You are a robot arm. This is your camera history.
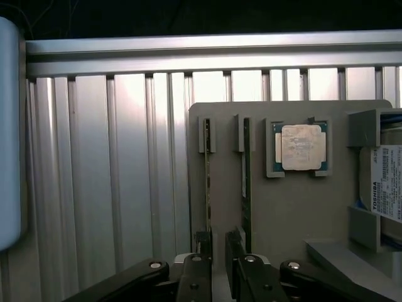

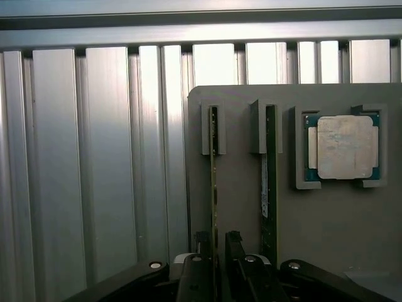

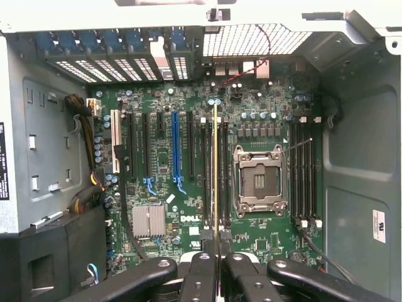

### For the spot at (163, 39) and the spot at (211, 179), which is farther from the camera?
spot at (211, 179)

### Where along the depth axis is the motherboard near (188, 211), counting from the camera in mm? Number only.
353

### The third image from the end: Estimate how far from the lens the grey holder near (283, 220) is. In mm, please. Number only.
249

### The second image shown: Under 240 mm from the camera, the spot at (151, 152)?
Yes.

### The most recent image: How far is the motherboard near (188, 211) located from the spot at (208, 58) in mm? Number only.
208

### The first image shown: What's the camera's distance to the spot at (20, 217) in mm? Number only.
222

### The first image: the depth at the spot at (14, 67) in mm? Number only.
223

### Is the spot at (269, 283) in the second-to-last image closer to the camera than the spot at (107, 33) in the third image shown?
Yes.

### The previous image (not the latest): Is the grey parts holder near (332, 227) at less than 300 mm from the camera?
Yes.

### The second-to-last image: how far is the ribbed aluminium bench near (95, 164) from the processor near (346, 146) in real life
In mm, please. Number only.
180

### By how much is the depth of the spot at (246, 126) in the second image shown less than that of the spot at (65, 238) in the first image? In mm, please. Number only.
75

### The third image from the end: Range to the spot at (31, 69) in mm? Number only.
249

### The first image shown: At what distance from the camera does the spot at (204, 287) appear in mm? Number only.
80

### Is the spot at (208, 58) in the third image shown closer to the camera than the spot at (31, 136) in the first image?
No.

